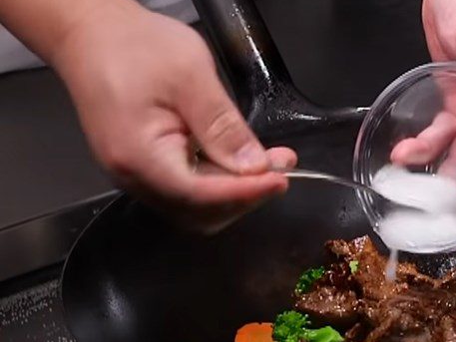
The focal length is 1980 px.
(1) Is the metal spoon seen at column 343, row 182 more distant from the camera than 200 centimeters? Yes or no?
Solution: no
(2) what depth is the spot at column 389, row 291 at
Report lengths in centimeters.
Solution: 97.9 centimeters
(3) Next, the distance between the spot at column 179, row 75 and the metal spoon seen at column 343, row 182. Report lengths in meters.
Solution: 0.125 meters
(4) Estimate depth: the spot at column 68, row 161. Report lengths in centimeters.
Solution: 111.5 centimeters
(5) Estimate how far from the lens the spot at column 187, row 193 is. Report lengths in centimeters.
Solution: 82.3 centimeters
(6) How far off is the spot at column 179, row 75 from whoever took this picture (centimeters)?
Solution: 81.9 centimeters
